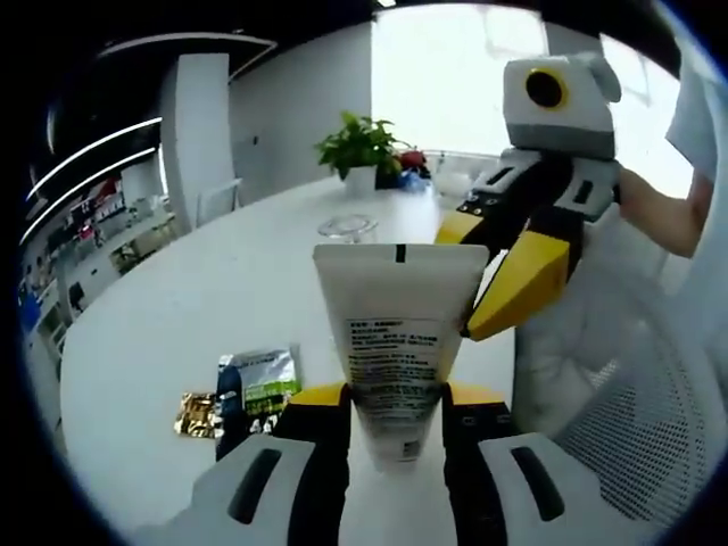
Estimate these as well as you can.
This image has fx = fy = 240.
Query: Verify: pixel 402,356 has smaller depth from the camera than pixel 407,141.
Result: yes
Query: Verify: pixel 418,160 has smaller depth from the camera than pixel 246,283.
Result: no
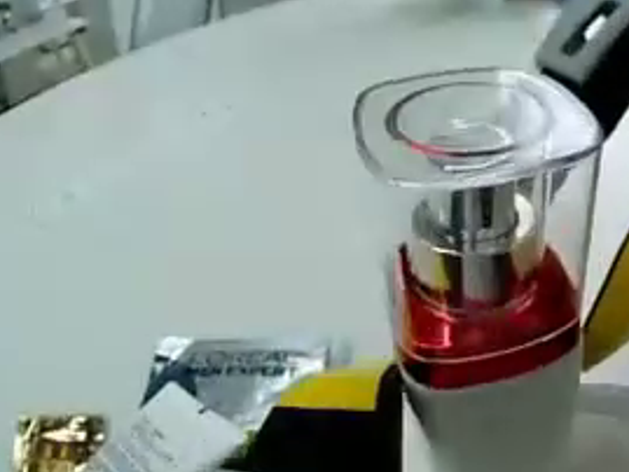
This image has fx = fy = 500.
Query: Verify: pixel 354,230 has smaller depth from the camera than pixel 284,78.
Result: yes
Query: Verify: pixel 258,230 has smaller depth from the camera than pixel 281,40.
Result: yes
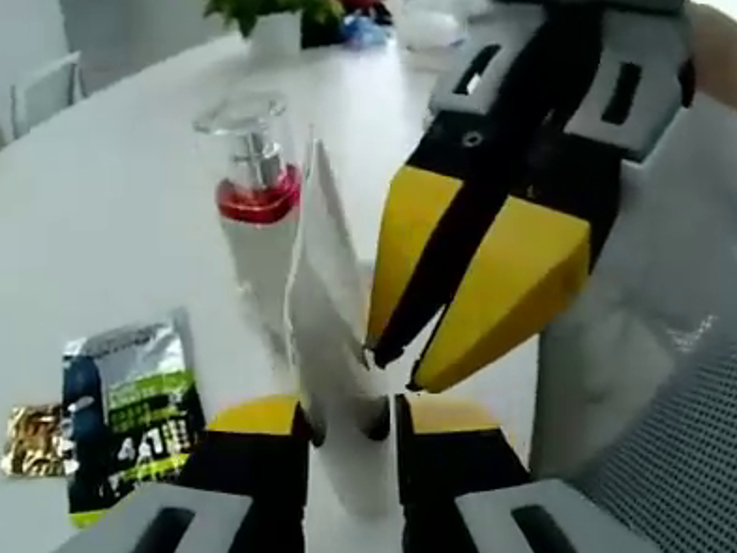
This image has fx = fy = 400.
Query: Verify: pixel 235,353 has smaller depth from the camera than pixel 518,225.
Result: no
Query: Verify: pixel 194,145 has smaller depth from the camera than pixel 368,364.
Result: no
